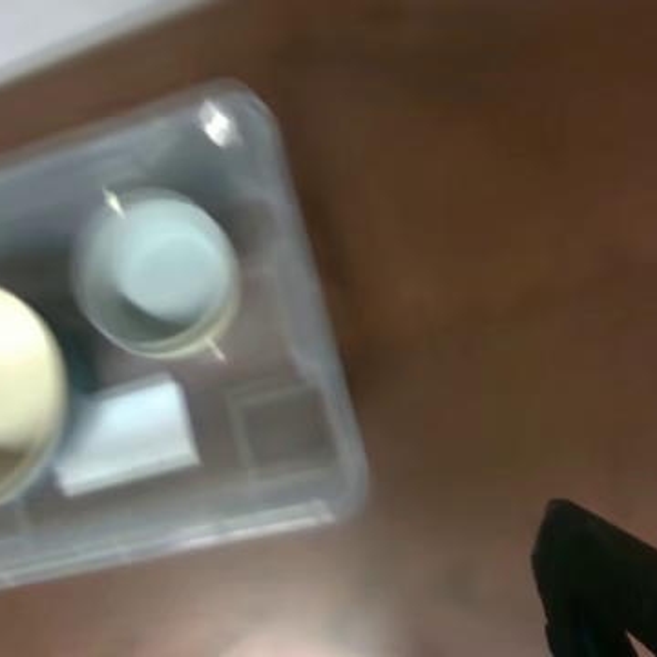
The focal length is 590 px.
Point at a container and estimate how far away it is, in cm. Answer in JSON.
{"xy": [261, 471], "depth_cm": 48.0}
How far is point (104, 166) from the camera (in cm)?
41.2
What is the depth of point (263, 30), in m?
0.534
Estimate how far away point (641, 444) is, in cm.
42.6
